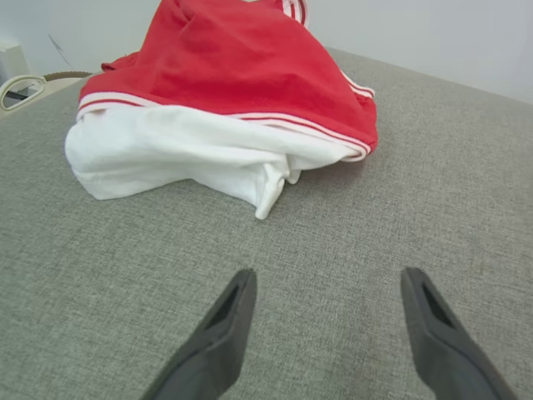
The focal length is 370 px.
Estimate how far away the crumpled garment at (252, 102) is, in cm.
20.1
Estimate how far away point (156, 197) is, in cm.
18.3
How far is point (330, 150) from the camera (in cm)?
17.0
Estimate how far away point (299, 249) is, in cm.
17.3
